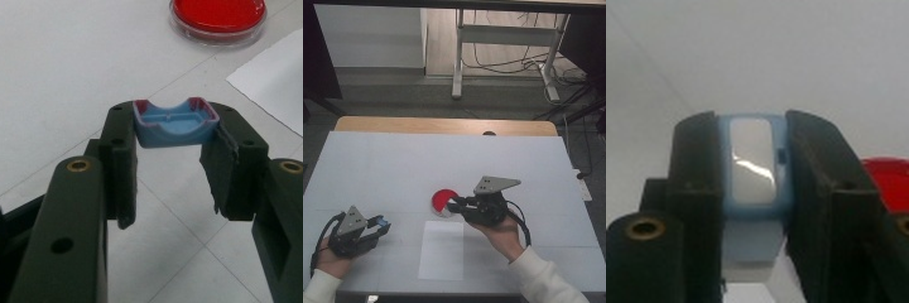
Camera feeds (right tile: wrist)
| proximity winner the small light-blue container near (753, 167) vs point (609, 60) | the small light-blue container near (753, 167) |
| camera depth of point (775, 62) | 12 in |
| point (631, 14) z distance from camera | 14 in |
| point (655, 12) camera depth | 14 in |
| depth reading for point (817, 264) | 3 in |
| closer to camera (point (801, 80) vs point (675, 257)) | point (675, 257) |
